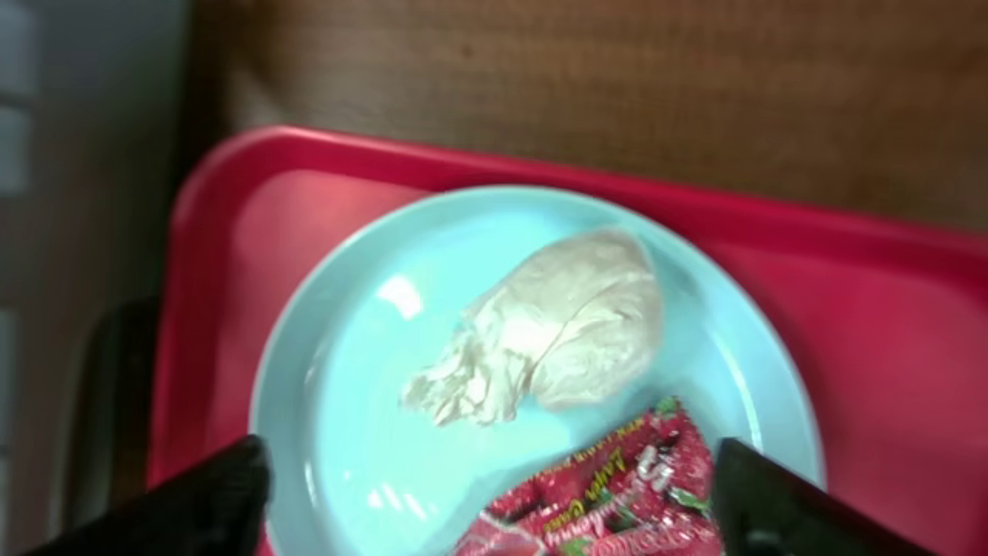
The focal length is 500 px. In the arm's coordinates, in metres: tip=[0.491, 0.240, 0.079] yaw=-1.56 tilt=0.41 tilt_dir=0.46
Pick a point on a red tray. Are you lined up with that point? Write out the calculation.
Red tray: pixel (866, 286)
Spot straight below the gripper: (527, 374)
Error right in the picture ≈ 0.103 m
Error up in the picture ≈ 0.029 m
Picture right, in the arm's axes = (cos(yaw), sin(yaw)) = (cos(-1.56), sin(-1.56)) = (0.011, -1.000)
Picture up, in the arm's axes = (-sin(yaw), cos(yaw)) = (1.000, 0.011)
Move = error right × picture right + error up × picture up = 0.103 × (0.011, -1.000) + 0.029 × (1.000, 0.011) = (0.030, -0.103) m
New position = tip + move = (0.491, 0.240) + (0.030, -0.103) = (0.521, 0.137) m
Distance to move = √(0.030² + (-0.103)²) = 0.107 m
Lined up (within 0.02 m)? 0.107 ≥ 0.02, so no
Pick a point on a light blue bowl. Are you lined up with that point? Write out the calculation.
Light blue bowl: pixel (389, 479)
Spot straight below the gripper: (527, 374)
Error right in the picture ≈ -0.052 m
Error up in the picture ≈ -0.045 m
Picture right, in the arm's axes = (cos(yaw), sin(yaw)) = (cos(-1.56), sin(-1.56)) = (0.011, -1.000)
Picture up, in the arm's axes = (-sin(yaw), cos(yaw)) = (1.000, 0.011)
Move = error right × picture right + error up × picture up = -0.052 × (0.011, -1.000) + (-0.045) × (1.000, 0.011) = (-0.046, 0.052) m
New position = tip + move = (0.491, 0.240) + (-0.046, 0.052) = (0.445, 0.292) m
Distance to move = √((-0.046)² + 0.052²) = 0.069 m
Lined up (within 0.02 m)? 0.069 ≥ 0.02, so no
